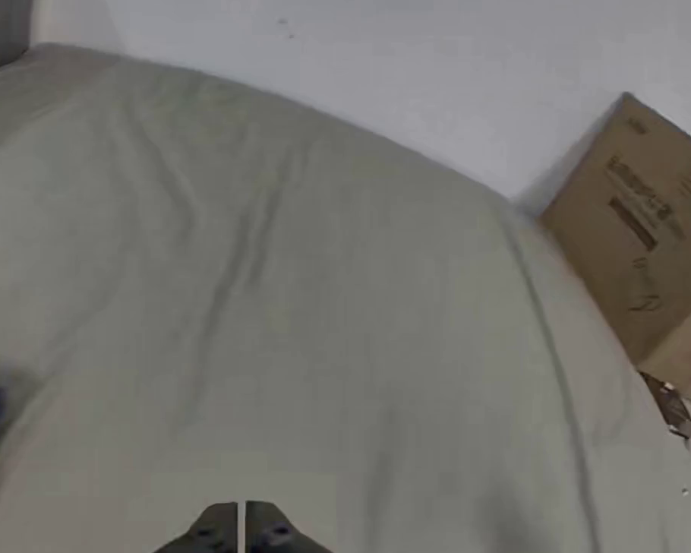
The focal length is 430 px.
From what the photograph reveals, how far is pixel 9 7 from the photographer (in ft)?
1.90

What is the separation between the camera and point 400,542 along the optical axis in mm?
300

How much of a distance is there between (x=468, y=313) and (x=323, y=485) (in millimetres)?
375

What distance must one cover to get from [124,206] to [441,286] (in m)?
0.44

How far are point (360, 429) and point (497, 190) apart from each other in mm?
1087

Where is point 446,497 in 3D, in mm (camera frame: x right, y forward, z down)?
(101, 355, 194)

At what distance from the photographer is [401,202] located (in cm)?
79.7

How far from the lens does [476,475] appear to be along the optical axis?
1.288 ft

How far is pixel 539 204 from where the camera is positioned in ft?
4.33

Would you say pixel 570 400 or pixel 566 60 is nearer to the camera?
pixel 570 400

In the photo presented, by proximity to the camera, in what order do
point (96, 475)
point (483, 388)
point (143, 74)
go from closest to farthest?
point (96, 475), point (483, 388), point (143, 74)

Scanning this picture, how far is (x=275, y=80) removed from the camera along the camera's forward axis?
3.261 feet

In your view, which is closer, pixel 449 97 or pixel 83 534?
pixel 83 534

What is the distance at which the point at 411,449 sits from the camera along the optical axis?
378 mm

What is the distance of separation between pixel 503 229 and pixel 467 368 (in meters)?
0.58

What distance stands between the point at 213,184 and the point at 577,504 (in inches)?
24.23

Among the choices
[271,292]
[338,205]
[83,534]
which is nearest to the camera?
[83,534]

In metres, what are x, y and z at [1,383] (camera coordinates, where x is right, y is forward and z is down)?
(-0.241, 0.231, 0.073)

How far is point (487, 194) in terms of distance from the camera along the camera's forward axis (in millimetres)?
1174

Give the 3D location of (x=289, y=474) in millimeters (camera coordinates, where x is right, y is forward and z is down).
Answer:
(-38, 300, 148)

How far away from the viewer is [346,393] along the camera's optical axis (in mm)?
388

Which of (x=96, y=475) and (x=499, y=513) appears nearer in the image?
(x=96, y=475)

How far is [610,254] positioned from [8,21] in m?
1.50
